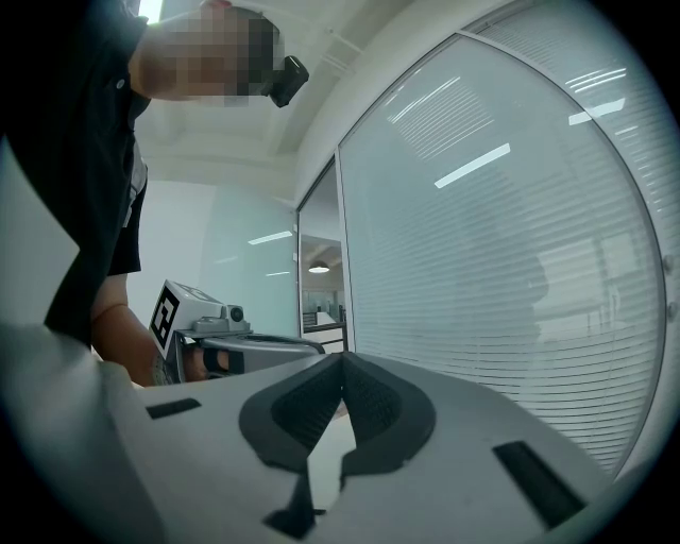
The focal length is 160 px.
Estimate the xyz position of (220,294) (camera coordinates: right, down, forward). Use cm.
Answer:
(-96.7, 19.3, 110.2)

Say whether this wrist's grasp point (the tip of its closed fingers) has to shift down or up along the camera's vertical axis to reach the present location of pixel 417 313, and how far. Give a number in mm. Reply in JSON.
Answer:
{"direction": "down", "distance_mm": 99}

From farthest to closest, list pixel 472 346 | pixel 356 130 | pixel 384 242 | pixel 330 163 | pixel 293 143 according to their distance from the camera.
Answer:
pixel 293 143, pixel 330 163, pixel 356 130, pixel 384 242, pixel 472 346

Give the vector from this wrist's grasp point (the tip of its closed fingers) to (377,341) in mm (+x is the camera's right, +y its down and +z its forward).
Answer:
(166, 256, 551)

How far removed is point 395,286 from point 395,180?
453 mm

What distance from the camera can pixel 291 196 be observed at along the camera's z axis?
199.4cm

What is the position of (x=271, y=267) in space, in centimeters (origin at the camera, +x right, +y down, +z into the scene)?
(-67.1, -3.4, 147.2)

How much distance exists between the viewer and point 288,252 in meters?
1.637

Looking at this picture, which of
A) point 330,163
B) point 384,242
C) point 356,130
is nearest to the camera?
point 384,242

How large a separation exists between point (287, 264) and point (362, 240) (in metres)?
1.062

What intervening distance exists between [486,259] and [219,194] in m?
1.852

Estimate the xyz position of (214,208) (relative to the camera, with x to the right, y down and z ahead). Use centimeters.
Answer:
(-112.6, -55.0, 115.2)

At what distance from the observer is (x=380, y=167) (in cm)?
69.3

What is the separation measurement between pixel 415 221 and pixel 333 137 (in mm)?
1151

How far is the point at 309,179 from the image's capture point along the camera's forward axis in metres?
1.449

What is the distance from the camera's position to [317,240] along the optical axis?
2.200m

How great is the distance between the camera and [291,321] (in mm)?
1519

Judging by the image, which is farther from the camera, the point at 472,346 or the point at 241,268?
the point at 241,268

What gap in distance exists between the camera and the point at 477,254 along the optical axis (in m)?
0.371

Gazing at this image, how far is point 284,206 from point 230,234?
69.7cm

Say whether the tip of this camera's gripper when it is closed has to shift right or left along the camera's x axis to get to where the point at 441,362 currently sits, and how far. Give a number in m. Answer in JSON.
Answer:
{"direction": "right", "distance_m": 0.330}

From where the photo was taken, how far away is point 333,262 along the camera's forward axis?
4.096 m

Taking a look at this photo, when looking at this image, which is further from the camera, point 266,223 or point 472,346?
point 266,223

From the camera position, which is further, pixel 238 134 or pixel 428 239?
pixel 238 134

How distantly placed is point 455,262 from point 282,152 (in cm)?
269.9

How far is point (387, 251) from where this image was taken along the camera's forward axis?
64.9 centimetres

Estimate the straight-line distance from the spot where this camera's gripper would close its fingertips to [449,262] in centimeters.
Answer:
48.4
